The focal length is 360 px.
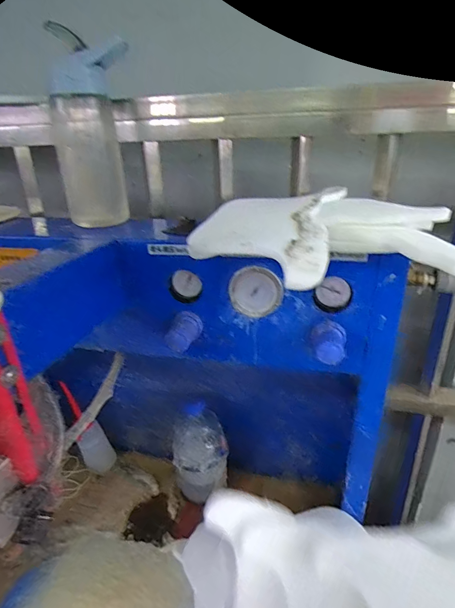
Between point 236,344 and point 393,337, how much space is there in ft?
0.564

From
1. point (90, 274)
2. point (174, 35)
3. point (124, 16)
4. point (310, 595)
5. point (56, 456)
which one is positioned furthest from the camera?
point (174, 35)

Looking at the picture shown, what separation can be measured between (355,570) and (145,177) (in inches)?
19.17

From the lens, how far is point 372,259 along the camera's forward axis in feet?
1.179

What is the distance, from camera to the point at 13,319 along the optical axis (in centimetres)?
27.2

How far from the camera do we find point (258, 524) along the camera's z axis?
32.1 centimetres

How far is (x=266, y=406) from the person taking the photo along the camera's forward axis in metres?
0.591

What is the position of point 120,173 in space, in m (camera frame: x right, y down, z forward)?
(-0.140, -0.172, 0.476)

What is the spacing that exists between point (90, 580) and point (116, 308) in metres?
0.376

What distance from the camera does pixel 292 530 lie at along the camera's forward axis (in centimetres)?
31.6

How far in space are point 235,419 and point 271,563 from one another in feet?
1.017

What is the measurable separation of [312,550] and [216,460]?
0.286 metres

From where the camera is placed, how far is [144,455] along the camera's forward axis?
0.687 m

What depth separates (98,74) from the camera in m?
0.423

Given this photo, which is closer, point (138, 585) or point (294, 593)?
point (294, 593)

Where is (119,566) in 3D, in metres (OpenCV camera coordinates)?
(-0.151, 0.365, 0.506)

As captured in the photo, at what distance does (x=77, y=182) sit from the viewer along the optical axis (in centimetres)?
43.6

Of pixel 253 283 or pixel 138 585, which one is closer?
pixel 253 283

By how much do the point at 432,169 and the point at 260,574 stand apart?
486 millimetres

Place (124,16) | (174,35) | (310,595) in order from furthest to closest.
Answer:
(174,35), (124,16), (310,595)

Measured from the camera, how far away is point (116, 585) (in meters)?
0.481

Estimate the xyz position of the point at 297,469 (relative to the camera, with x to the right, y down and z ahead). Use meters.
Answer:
(0.123, 0.287, 0.631)
